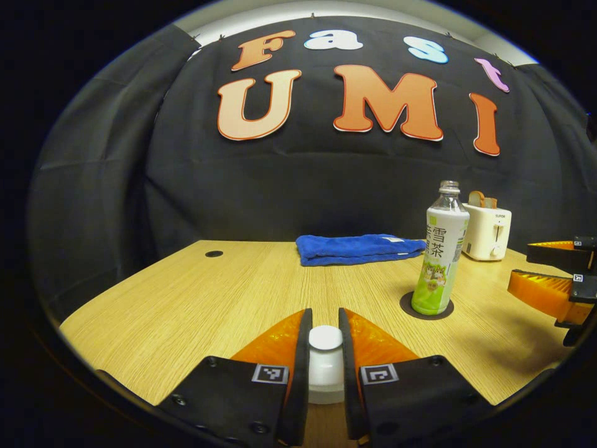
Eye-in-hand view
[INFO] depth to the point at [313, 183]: 616mm
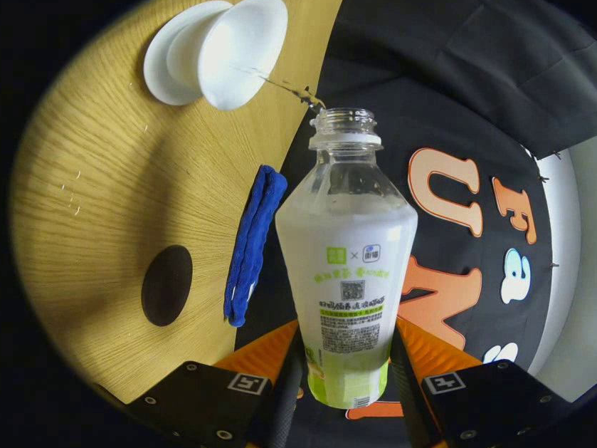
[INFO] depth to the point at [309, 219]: 77mm
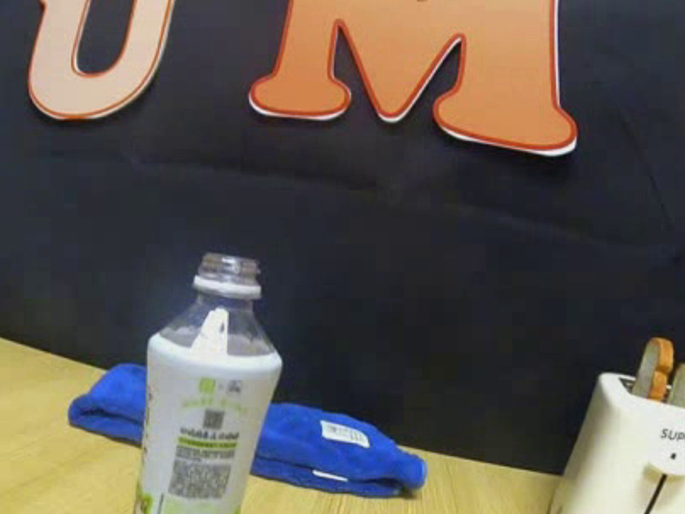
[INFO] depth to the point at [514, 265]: 550mm
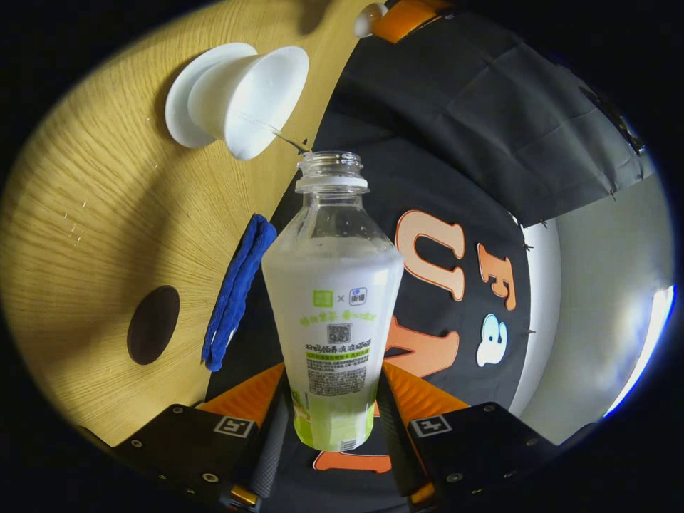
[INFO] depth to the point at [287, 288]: 78mm
